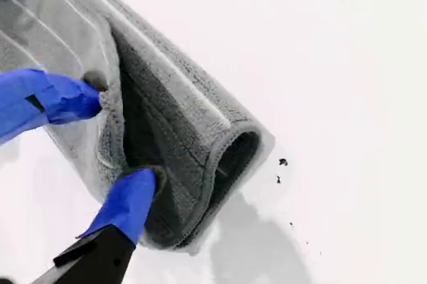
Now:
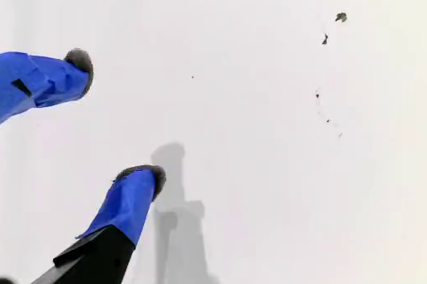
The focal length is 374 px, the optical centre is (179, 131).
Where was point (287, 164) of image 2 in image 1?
[287, 281]
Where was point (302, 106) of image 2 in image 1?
[282, 234]
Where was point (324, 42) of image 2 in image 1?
[280, 183]
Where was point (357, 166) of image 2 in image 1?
[337, 276]
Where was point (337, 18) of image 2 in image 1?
[284, 165]
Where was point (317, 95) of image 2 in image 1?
[290, 225]
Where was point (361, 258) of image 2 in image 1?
out of view
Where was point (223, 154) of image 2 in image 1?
[234, 278]
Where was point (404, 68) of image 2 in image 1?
[342, 201]
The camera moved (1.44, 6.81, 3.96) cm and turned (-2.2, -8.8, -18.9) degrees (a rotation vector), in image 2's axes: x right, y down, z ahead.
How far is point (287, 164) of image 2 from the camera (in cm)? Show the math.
In image 1: (287, 281)
Lens distortion: small
With the camera's turn undone = (287, 281) rotated by (2.2, 8.8, 18.9) degrees = (294, 308)
Parallax in y = 308 − 164 = 144 px
Pixels from centre = 308 − 131 = 177 px
Depth = (focal length × move down − pixels from centre × move ahead) ÷ parallax = (374 × 6.81 − 177 × 3.96) ÷ 144 = (2546.94 − 700.92) ÷ 144 = 1846.02 ÷ 144 = 12.8 cm
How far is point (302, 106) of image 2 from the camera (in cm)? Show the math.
In image 1: (282, 234)
Lens distortion: small
With the camera's turn undone = (282, 234) rotated by (2.2, 8.8, 18.9) degrees = (305, 262)
Parallax in y = 262 − 106 = 156 px
Pixels from centre = 262 − 131 = 131 px
Depth = (focal length × move down − pixels from centre × move ahead) ÷ parallax = (374 × 6.81 − 131 × 3.96) ÷ 156 = (2546.94 − 518.76) ÷ 156 = 2028.18 ÷ 156 = 13.0 cm
